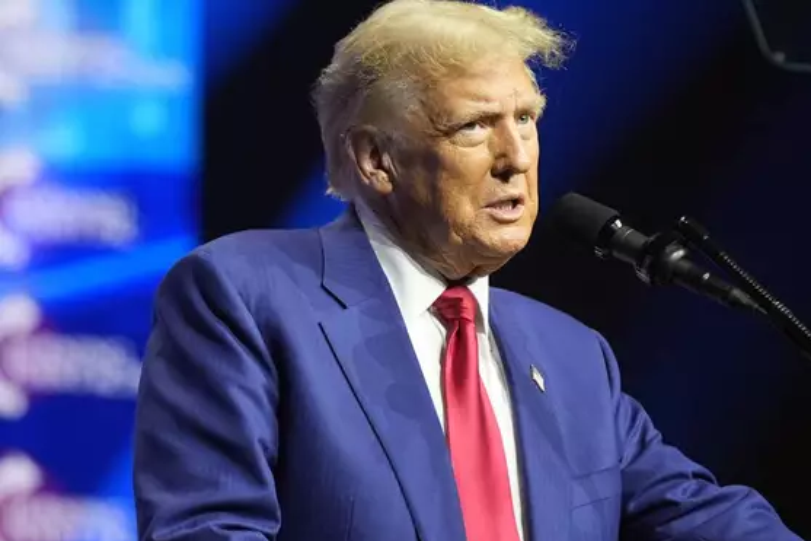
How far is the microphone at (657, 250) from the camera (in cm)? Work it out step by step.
Edges: (555, 213), (758, 306)
Real size across the line of sight ≈ 20.6 cm
Size in pixels = √((758 − 555)² + (306 − 213)²) = 223 px
Focal length ≈ 9380 px
Distance from the camera = focal length × real size / size in pixels = 9380 × 20.6 / 223 = 866.5 cm
